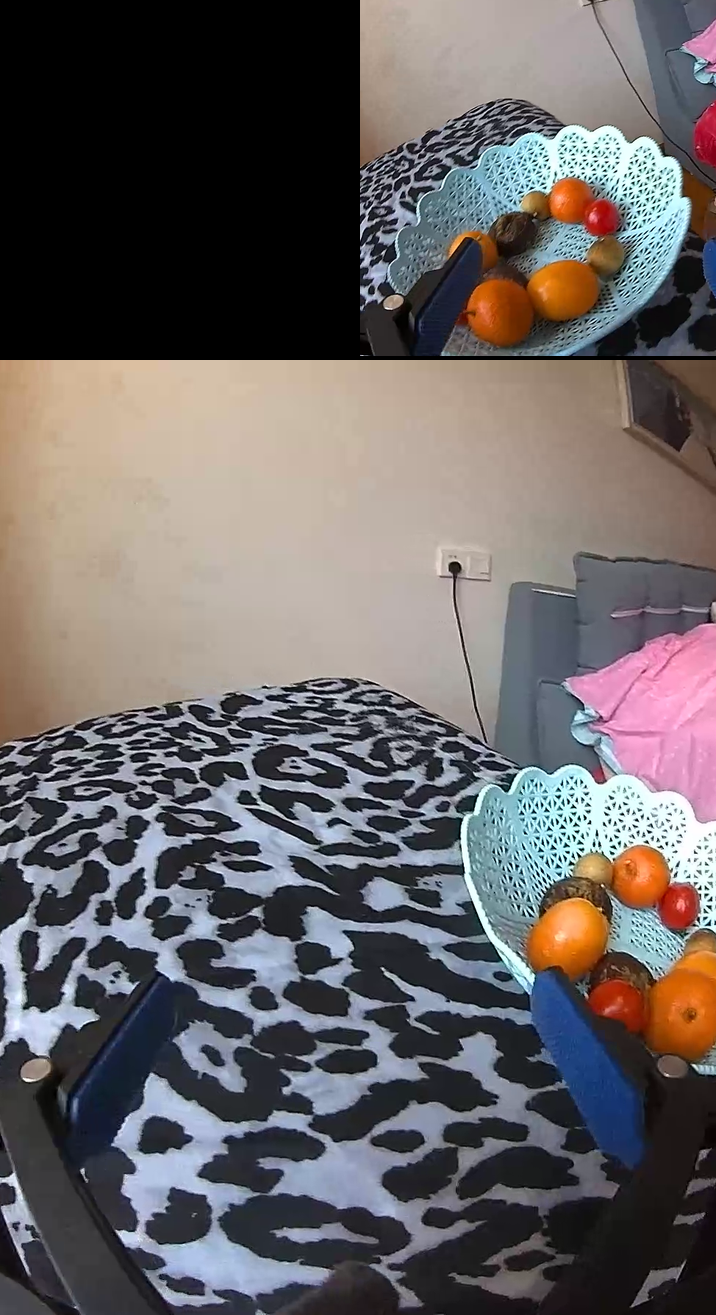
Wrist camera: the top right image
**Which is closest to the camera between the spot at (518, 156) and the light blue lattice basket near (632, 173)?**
The light blue lattice basket near (632, 173) is nearer.

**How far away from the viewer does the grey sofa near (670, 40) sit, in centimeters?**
Depth: 106.7 centimeters.

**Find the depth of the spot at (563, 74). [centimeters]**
120.6 centimeters from the camera.

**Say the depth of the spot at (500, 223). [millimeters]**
Roughly 232 millimeters.

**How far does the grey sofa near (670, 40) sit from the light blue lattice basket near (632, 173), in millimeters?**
About 1136 millimeters.

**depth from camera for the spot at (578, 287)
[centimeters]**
Roughly 15.9 centimeters.

